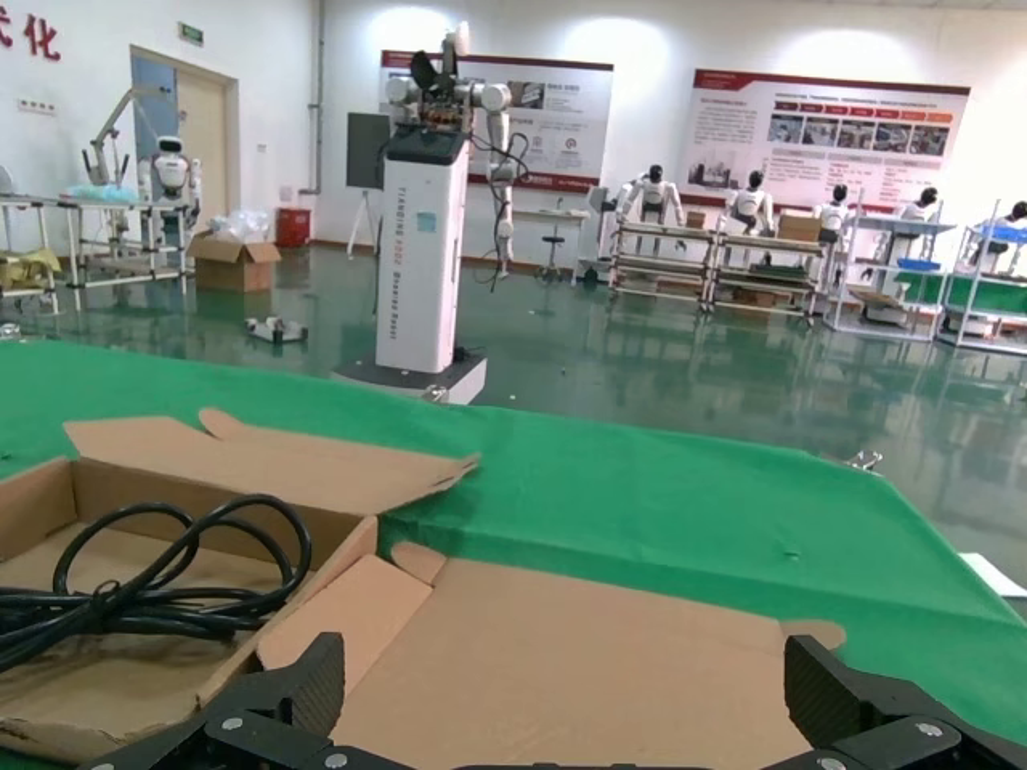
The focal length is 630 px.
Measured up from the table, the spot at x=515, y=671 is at 20 millimeters.
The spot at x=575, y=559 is 0 millimeters above the table.
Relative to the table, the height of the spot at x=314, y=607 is 53 millimeters.
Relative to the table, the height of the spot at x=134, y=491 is 35 millimeters.
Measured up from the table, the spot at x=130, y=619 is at 30 millimeters.
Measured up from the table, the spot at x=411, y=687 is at 31 millimeters.
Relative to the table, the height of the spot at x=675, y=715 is 15 millimeters.
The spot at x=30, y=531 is 16 millimeters above the table.
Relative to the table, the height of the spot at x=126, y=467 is 52 millimeters.
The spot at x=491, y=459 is 0 millimeters above the table.
